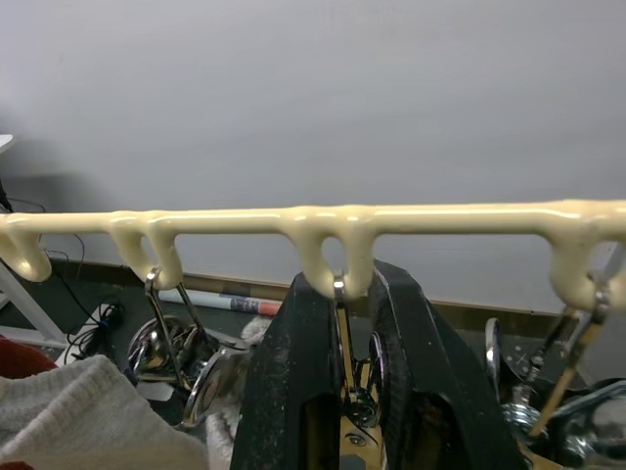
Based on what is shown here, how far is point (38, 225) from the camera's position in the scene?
94mm

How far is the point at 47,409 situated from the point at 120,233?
0.108 meters

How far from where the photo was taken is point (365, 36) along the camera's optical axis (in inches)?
27.15

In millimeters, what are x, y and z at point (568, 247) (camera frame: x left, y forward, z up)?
(-48, 70, -3)

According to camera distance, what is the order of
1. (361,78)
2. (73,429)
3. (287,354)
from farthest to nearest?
(361,78) > (73,429) > (287,354)

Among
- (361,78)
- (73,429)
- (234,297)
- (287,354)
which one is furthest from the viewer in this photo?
(234,297)

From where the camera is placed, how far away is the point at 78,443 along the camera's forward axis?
6.05 inches

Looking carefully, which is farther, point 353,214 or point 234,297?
point 234,297

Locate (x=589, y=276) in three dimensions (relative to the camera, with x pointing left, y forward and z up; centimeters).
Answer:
(-5.5, 7.4, -0.9)

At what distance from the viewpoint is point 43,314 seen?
1.027 m

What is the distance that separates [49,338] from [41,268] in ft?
3.883

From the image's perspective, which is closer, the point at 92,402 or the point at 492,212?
the point at 492,212

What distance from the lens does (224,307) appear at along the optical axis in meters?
1.111

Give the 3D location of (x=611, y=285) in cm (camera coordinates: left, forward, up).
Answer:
(-6.1, 7.6, -1.1)

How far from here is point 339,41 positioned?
0.702m

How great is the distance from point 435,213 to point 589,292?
3.5 cm

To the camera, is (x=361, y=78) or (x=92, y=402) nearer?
(x=92, y=402)

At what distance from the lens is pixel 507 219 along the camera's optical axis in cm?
6.8

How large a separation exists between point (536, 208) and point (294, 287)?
0.160 ft

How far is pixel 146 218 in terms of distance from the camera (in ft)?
0.283

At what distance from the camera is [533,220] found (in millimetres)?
68

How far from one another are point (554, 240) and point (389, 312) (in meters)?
0.033
